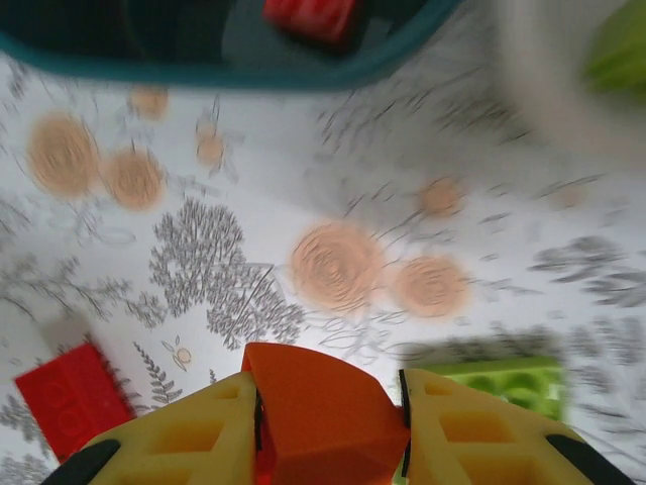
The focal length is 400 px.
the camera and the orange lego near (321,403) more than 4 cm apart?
Yes

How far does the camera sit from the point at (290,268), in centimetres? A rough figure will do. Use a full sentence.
The distance between the lens and the point at (290,268) is 18 cm.

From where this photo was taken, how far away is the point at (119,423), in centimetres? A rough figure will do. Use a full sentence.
The distance from the camera to the point at (119,423) is 20 cm.

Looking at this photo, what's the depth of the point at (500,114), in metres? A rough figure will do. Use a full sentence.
In camera coordinates, the point at (500,114) has a depth of 0.15 m.

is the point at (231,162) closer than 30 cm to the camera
Yes

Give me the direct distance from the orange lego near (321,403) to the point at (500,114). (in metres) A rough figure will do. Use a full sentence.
The segment joining the orange lego near (321,403) and the point at (500,114) has a length of 0.13 m.

